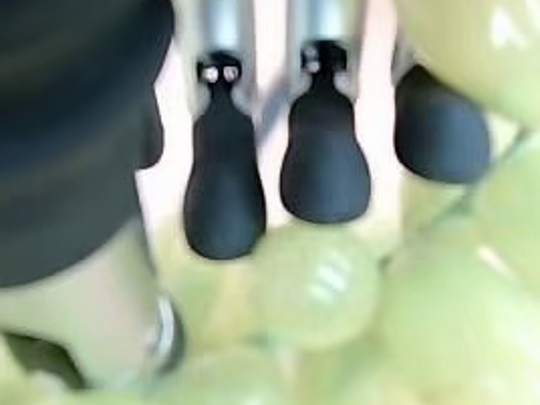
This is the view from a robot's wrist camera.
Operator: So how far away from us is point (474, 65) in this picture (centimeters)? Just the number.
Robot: 8.7
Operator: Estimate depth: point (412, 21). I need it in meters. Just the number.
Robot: 0.089
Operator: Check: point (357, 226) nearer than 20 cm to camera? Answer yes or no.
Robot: yes
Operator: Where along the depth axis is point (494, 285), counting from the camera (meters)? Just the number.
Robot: 0.103
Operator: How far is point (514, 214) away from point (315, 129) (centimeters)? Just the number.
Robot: 3.7
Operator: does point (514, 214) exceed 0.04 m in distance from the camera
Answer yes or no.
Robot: yes
